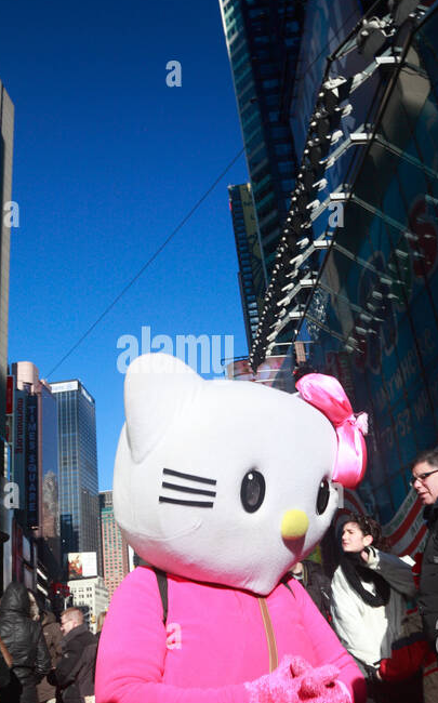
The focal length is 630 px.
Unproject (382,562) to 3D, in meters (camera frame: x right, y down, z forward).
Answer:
(1.01, 1.33, 3.90)

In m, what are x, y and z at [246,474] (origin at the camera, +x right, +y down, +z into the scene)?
(0.07, 0.36, 1.79)

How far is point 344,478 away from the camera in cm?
212

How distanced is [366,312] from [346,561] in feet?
39.9

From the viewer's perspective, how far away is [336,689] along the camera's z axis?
1.52 m

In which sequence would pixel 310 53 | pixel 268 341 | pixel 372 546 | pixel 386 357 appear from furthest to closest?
pixel 310 53, pixel 268 341, pixel 386 357, pixel 372 546

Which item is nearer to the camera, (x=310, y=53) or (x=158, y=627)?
(x=158, y=627)

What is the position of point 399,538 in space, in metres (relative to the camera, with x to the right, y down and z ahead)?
(3.56, 3.75, 12.54)

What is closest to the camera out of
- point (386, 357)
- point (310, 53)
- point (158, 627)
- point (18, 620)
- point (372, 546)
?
point (158, 627)

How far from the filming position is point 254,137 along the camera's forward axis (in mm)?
57676

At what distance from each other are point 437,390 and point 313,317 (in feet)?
23.8

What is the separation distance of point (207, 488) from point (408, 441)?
12425mm

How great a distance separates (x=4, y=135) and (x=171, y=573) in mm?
51582

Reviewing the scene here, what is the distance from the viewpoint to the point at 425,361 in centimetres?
1270

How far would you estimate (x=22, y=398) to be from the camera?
52.9 m

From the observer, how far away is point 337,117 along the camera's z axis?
13166 millimetres

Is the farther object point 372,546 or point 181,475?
point 372,546

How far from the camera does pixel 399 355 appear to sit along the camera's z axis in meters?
14.1

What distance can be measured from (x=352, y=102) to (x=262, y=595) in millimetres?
15457

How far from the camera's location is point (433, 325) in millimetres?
12482

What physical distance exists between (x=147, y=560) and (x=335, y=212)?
15400 millimetres

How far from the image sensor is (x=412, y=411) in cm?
1328

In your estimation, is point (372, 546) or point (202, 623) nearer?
point (202, 623)
